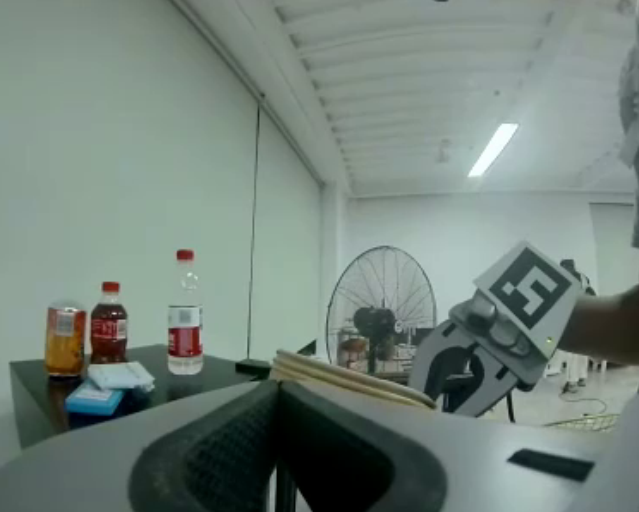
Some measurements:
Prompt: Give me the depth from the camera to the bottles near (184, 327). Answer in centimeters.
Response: 40 cm.

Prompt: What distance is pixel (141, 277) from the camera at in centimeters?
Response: 76 cm.

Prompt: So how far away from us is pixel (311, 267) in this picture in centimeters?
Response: 265 cm.

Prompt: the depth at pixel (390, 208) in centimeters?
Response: 380 cm.

